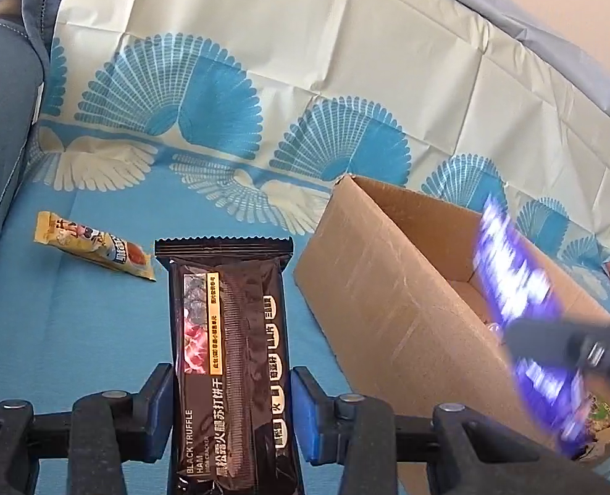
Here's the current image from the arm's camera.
Which one is deeper in the image, point column 283, row 42 or point column 531, row 150?
[1] point column 283, row 42 [2] point column 531, row 150
=> [2] point column 531, row 150
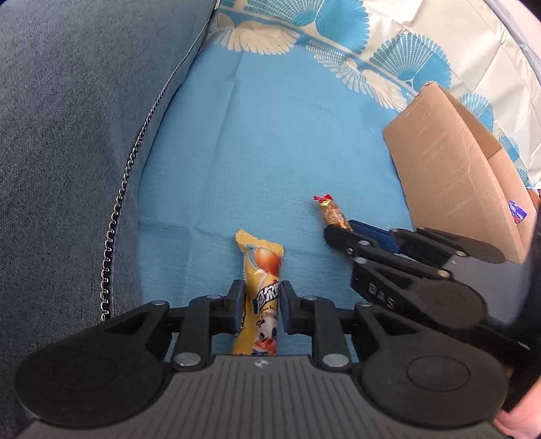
Which one is deeper in the image, point column 103, row 192 or point column 195, row 147?
[1] point column 103, row 192 [2] point column 195, row 147
=> [2] point column 195, row 147
